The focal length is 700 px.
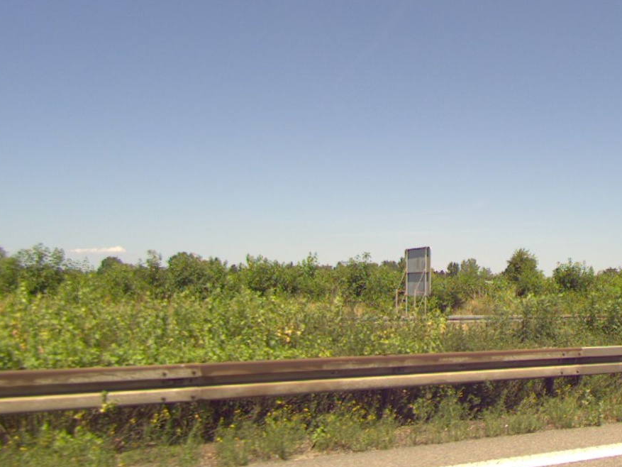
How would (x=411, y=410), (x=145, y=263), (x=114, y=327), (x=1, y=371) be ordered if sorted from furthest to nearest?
(x=145, y=263) > (x=114, y=327) > (x=411, y=410) > (x=1, y=371)

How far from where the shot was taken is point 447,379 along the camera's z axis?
6.88 metres

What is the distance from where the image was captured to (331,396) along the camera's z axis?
6.69 meters

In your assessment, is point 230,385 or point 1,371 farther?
point 230,385

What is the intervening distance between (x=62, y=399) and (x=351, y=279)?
30.9 metres

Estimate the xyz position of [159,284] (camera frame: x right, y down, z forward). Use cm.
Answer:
(-663, 225, 3385)

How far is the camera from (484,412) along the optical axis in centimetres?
649

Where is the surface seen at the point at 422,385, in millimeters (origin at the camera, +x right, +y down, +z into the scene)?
(1127, 1486, 6998)

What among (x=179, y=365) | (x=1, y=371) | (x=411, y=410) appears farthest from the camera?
(x=411, y=410)

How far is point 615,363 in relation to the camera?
24.0ft

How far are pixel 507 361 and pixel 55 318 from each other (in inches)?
175

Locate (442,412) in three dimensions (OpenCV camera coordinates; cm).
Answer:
(127, 167, 664)

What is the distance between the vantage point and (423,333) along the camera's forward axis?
728cm

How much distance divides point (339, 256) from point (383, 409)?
31.5 m

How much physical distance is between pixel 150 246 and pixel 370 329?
91.1ft

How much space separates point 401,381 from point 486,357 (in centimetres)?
97

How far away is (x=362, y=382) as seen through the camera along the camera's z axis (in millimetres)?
6380

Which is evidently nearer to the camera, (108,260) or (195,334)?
(195,334)

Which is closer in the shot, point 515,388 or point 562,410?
point 562,410

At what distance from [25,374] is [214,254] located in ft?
102

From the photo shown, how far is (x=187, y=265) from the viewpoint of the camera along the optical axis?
3498 cm

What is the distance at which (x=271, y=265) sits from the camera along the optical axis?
35759mm

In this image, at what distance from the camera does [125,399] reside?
229 inches
